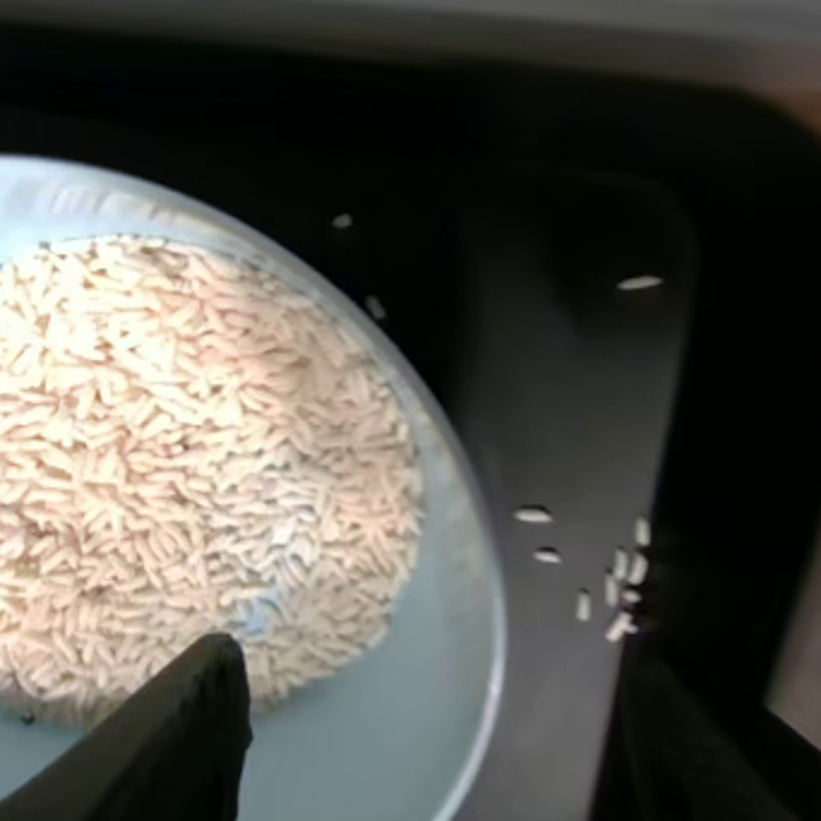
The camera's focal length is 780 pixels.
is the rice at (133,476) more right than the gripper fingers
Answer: No
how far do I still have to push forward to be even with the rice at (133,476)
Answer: 44 mm
